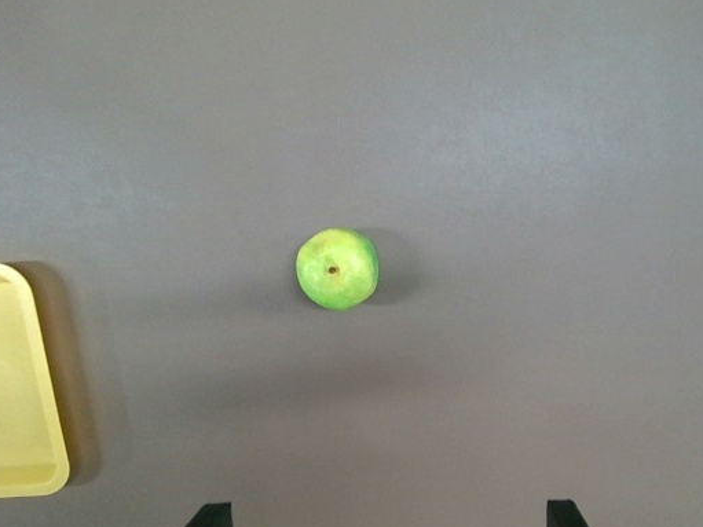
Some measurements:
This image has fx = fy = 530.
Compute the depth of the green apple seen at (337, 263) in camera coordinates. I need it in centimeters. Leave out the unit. 50
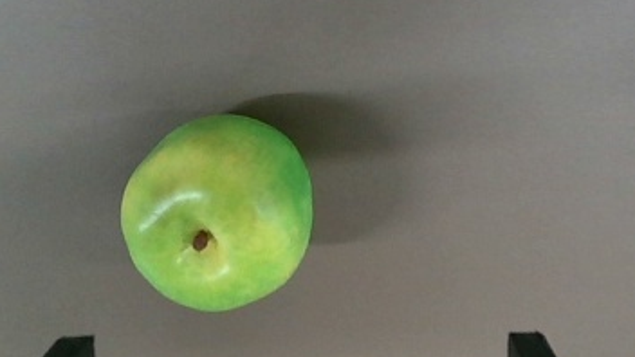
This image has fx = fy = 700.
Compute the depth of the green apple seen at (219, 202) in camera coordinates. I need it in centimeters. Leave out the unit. 28
